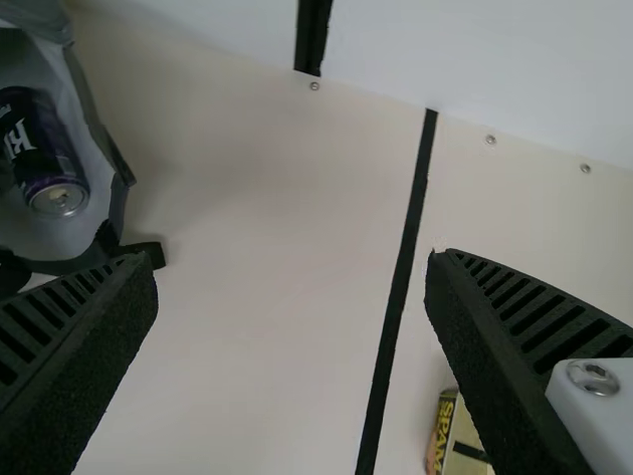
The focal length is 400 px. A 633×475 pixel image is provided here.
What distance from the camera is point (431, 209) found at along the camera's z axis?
496 mm

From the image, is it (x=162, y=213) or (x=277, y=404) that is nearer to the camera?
(x=277, y=404)

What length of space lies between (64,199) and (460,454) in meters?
0.466

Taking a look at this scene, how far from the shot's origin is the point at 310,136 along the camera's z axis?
51.5 cm

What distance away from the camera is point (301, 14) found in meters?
0.471

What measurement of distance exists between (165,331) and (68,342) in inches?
14.08

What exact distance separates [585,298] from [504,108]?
26.2 centimetres

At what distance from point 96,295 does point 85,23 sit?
610 millimetres

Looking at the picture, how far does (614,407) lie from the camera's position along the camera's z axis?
5.6 cm

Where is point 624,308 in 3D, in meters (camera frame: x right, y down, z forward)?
(0.378, 0.088, 0.477)

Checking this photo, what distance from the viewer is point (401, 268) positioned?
46.2cm

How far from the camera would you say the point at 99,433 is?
36.8 cm

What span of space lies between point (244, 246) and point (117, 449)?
0.230 meters

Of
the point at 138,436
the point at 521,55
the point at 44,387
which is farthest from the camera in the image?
the point at 521,55

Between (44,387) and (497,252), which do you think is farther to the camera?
(497,252)

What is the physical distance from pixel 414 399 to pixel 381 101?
0.384 m

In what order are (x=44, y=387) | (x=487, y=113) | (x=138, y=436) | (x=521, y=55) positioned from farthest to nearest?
(x=487, y=113), (x=521, y=55), (x=138, y=436), (x=44, y=387)

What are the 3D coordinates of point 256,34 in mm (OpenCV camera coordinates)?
(-79, -267, 516)

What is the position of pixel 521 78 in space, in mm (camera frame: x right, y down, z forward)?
(250, -193, 473)

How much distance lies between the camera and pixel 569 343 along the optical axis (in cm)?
7.2

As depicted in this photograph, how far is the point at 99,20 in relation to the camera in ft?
1.793

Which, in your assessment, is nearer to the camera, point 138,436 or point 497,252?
point 138,436

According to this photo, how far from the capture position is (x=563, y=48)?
1.395ft
